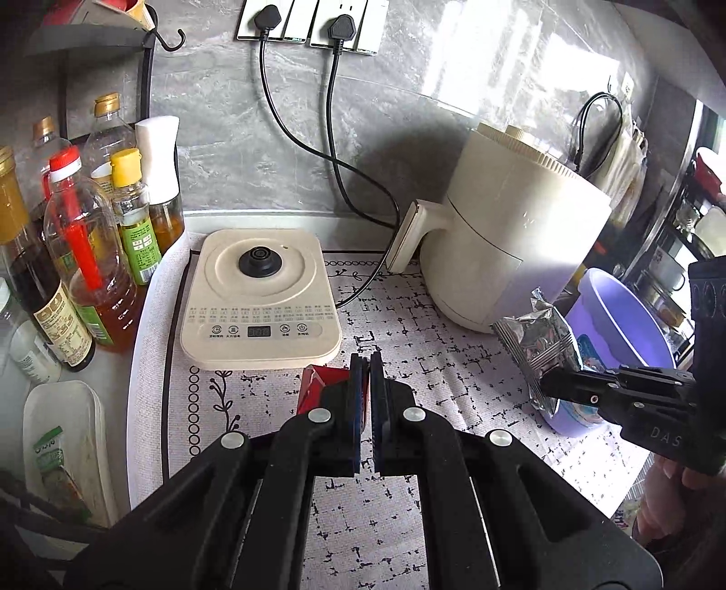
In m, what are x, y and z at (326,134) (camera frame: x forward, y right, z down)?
(0.334, -0.048, -0.211)

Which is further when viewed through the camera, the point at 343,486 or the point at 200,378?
the point at 200,378

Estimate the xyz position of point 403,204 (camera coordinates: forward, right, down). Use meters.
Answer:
(0.448, 0.068, -0.143)

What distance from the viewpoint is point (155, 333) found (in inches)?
9.42

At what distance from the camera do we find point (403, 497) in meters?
0.197

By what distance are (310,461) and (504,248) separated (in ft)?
0.955

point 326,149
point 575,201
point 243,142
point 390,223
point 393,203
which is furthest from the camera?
point 390,223

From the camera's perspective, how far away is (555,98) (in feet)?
1.116

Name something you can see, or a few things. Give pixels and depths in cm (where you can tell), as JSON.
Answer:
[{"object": "patterned mat", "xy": [431, 344], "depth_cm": 34.0}, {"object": "purple bin", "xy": [622, 317]}, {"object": "red paper wrapper", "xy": [320, 386]}, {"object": "cream air fryer", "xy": [512, 253], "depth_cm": 27.9}, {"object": "white tray", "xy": [67, 447]}]

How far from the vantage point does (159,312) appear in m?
0.255

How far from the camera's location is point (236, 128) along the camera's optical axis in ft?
0.953

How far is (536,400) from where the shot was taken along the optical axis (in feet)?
0.496

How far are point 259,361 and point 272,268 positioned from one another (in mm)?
130

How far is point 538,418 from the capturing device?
28.2 cm

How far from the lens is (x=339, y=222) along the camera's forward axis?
1.394ft

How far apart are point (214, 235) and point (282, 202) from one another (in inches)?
4.41

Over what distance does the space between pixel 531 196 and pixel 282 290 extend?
293 millimetres

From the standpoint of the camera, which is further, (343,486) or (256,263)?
(256,263)
